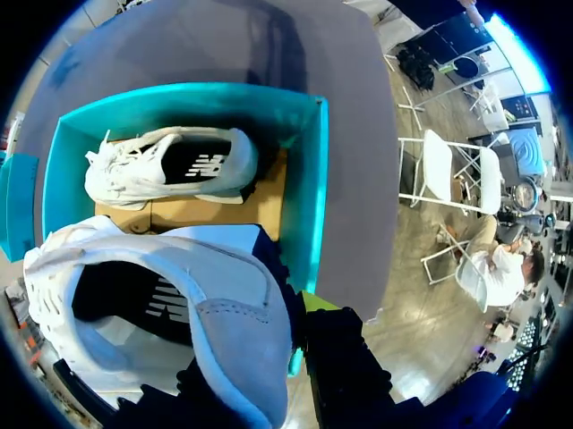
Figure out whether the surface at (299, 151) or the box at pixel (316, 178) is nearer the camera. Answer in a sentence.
Comparing the box at pixel (316, 178) and the surface at (299, 151), the smaller distance from the camera belongs to the box at pixel (316, 178).
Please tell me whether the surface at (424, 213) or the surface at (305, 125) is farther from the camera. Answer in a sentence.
In this photo, of the surface at (424, 213) and the surface at (305, 125), the more distant one is the surface at (424, 213).
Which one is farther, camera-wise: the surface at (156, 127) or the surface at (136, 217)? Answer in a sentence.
In terms of distance to the camera, between the surface at (156, 127) and the surface at (136, 217) the larger belongs to the surface at (136, 217).
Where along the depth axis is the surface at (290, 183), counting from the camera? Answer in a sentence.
In this image, the depth of the surface at (290, 183) is roughly 0.249m.
